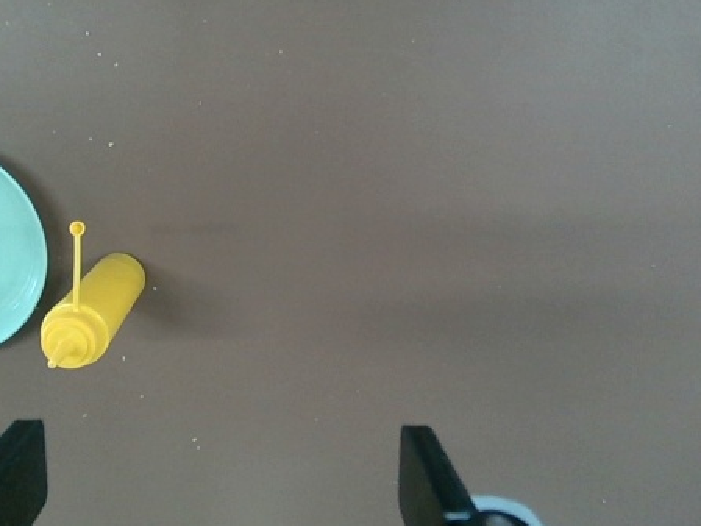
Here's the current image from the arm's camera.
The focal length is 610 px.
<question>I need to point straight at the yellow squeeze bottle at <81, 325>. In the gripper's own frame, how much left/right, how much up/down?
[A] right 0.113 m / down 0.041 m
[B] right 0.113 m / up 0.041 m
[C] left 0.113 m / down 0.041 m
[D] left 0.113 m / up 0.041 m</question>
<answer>C</answer>
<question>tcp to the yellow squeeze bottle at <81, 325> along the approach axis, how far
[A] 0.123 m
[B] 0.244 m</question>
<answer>B</answer>
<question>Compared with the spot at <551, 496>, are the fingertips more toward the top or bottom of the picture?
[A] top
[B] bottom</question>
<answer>A</answer>
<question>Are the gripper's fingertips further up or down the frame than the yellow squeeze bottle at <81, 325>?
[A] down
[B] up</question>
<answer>A</answer>
